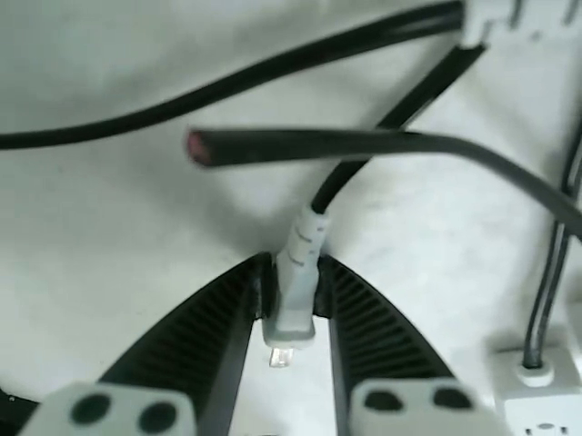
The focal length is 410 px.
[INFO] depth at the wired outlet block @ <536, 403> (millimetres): 145
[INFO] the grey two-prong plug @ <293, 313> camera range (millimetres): 118
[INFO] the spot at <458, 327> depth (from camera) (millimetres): 150
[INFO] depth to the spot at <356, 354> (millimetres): 90
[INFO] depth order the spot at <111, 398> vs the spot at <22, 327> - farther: spot at <22, 327>
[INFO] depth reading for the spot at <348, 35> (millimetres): 76
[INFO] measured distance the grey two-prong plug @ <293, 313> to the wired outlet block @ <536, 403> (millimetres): 98
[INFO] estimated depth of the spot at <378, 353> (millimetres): 90
